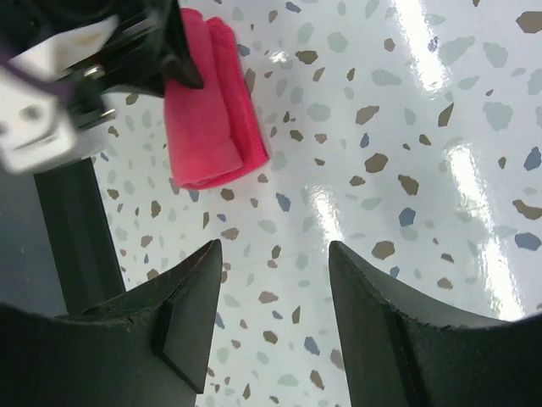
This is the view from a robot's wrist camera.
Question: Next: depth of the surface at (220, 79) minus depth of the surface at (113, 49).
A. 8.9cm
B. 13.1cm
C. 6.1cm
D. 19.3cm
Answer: B.

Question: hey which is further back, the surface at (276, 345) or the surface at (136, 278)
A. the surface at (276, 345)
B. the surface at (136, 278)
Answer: B.

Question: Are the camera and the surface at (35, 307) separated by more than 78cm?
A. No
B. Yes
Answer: A.

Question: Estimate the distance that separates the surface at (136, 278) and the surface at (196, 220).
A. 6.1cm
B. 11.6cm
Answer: B.

